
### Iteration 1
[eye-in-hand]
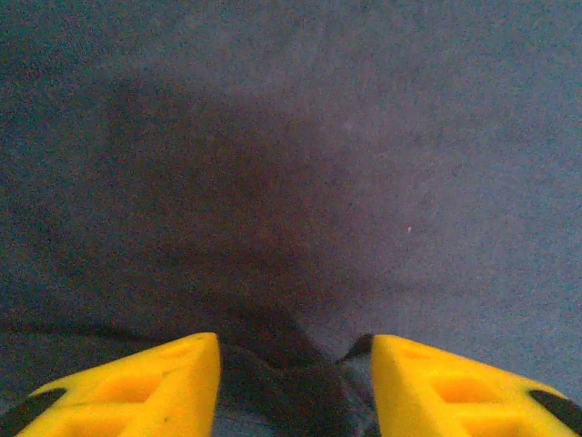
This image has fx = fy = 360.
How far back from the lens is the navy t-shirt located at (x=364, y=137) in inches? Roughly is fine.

Seen from the camera, the navy t-shirt located at (x=364, y=137) lies at a depth of 5 inches.


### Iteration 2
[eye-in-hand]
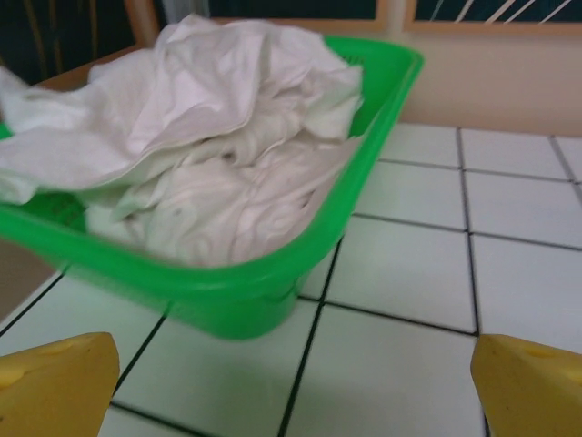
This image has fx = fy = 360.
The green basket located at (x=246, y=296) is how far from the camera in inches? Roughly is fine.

Relative to the camera, the green basket located at (x=246, y=296) sits at a depth of 6 inches.

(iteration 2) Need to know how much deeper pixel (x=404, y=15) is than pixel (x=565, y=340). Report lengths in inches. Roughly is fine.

Depth-wise, pixel (x=404, y=15) exceeds pixel (x=565, y=340) by 7 inches.

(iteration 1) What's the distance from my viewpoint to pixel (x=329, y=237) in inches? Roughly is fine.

The camera sees pixel (x=329, y=237) at a depth of 5 inches.

